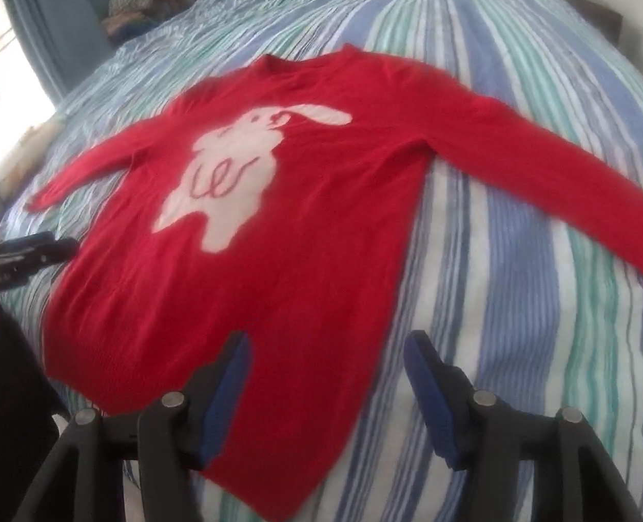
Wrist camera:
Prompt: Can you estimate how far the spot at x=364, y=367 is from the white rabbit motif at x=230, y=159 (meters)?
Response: Around 0.243 m.

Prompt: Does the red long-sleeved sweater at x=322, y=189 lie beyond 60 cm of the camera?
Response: No.

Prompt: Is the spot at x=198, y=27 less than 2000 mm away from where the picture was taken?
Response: Yes.

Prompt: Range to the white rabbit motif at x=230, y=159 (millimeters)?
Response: 307 mm.

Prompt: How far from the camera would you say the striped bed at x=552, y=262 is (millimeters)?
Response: That's 181 mm.

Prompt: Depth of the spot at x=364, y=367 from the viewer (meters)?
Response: Close to 0.178 m.

